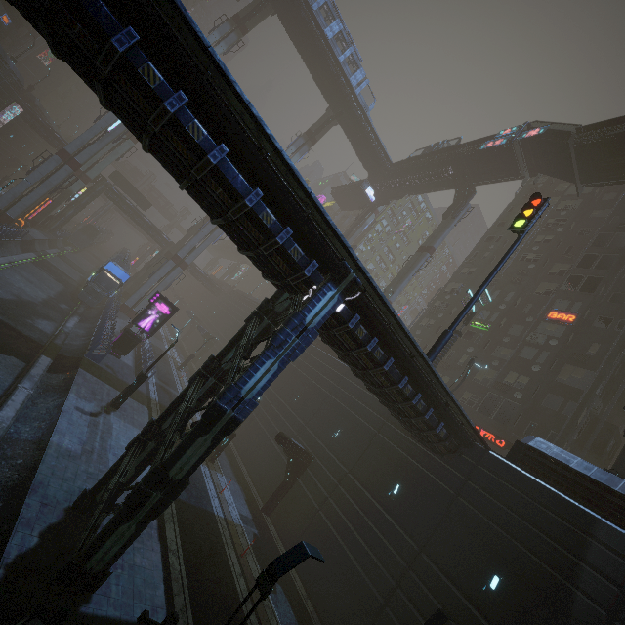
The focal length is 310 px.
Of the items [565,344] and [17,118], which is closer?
[565,344]

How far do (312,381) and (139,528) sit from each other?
65.4ft

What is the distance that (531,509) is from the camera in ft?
44.9

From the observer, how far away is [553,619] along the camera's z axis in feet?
37.7

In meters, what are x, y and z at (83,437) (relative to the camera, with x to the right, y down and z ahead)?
(-10.22, 5.60, 13.95)

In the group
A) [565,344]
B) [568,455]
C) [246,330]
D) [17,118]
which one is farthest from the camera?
[17,118]

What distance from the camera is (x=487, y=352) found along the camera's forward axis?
32531mm

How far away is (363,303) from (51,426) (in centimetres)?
1418

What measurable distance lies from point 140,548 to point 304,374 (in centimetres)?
1934

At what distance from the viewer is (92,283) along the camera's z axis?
32719 mm

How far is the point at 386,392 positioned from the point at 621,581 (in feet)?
33.1

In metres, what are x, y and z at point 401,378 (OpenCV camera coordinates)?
(3.74, 2.76, 13.08)

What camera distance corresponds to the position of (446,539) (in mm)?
14930

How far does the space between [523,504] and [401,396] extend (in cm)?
732

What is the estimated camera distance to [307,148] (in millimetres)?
47312

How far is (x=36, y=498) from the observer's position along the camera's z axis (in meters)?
9.83

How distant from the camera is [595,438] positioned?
25219 mm

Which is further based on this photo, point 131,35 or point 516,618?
point 516,618

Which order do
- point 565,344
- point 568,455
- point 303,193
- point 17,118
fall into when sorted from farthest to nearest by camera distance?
point 17,118 > point 565,344 > point 568,455 > point 303,193

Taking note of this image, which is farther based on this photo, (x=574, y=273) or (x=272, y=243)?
(x=574, y=273)

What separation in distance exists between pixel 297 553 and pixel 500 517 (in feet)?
41.2

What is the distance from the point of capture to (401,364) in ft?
42.3

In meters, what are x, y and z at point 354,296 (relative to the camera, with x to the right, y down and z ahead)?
(1.48, -0.56, 10.88)
